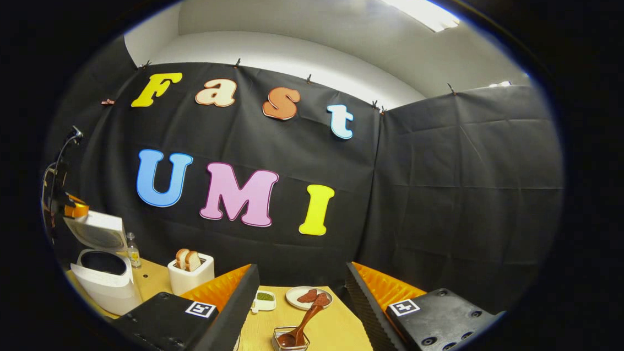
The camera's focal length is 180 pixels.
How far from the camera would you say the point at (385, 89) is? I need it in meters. 1.39 m
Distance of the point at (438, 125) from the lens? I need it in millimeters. 818 mm
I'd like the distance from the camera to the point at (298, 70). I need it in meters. 1.06 m
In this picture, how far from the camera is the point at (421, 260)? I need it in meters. 0.65 m
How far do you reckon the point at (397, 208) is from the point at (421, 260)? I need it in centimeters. 36 cm
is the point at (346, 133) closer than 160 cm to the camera Yes
